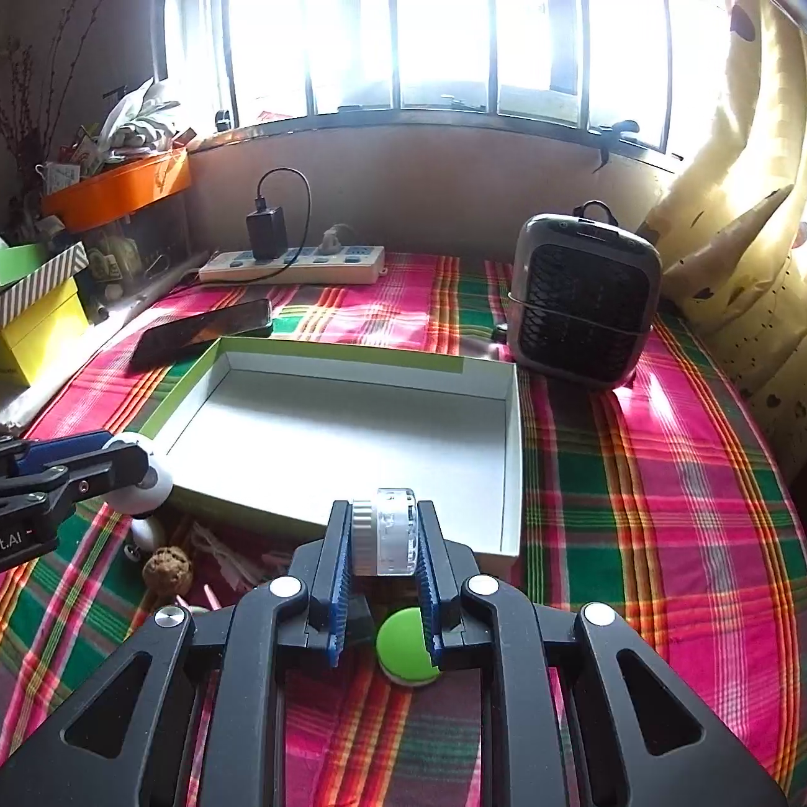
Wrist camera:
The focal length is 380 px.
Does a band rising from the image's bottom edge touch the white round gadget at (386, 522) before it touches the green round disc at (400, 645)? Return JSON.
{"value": "no"}
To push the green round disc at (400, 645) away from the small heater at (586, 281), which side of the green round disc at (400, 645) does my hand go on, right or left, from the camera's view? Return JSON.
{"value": "right"}
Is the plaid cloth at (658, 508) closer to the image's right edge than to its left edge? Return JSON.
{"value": "yes"}
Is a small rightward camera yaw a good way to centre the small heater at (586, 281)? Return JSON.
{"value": "yes"}
